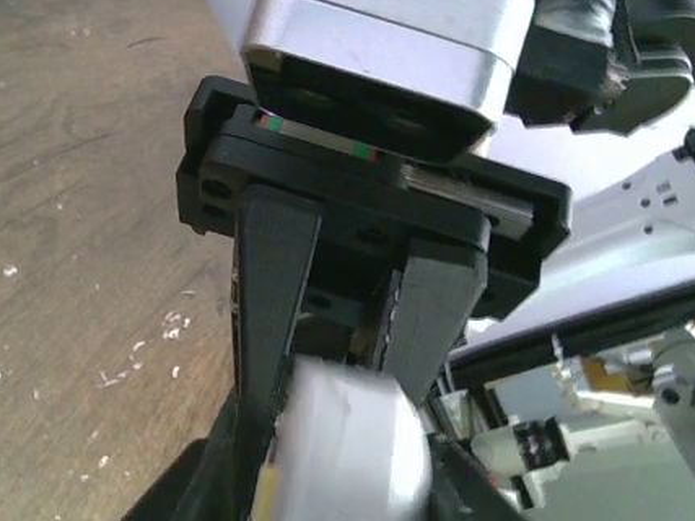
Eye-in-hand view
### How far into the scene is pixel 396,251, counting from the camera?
15.8 cm

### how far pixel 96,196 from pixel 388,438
35.0 cm

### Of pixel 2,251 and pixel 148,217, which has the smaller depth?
pixel 2,251

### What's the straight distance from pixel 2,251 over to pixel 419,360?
24.2 cm

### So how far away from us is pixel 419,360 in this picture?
14.4 cm

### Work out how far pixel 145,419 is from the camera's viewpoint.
35.7 cm

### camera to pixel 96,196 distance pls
38.6 cm

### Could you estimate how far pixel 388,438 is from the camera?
8.1 cm

